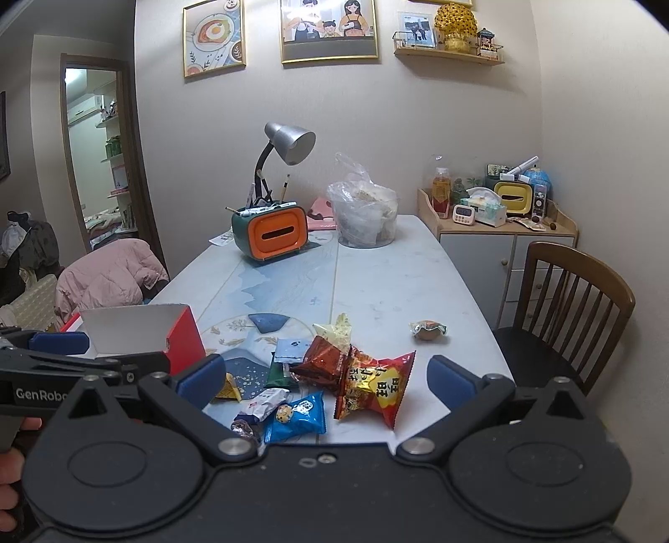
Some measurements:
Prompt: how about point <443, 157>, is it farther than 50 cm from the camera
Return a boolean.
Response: True

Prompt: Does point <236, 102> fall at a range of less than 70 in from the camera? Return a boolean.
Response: True

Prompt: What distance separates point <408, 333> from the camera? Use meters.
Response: Approximately 0.545 m.

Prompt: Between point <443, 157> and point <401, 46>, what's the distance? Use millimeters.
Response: About 467 mm.

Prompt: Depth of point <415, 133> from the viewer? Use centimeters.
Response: Depth: 110.7 cm.

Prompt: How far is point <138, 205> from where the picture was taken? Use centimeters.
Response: Depth: 251.3 cm.

